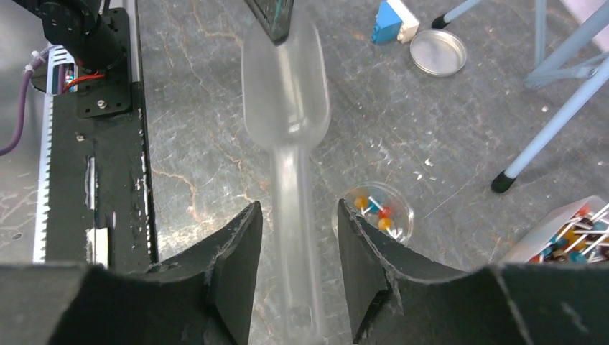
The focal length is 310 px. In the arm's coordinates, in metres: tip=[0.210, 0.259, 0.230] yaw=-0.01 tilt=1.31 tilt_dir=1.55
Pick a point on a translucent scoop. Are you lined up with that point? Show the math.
Translucent scoop: pixel (286, 100)
Where the gripper would land, going straight down: (297, 231)
Offset right in the image ≈ -0.010 m
Offset up in the image ≈ 0.092 m
Image right, in the arm's axes = (cos(yaw), sin(yaw)) = (cos(-0.01), sin(-0.01)) = (1.000, -0.010)
Image up, in the arm's axes = (-sin(yaw), cos(yaw)) = (0.010, 1.000)
Move = offset right · image right + offset up · image up = -0.010 · (1.000, -0.010) + 0.092 · (0.010, 1.000) = (-0.009, 0.092) m
Goal = tip + move = (0.210, 0.259) + (-0.009, 0.092) = (0.201, 0.351) m
Distance to move = √((-0.009)² + 0.092²) = 0.092 m
Lined up (within 0.02 m)? 0.092 ≥ 0.02, so no
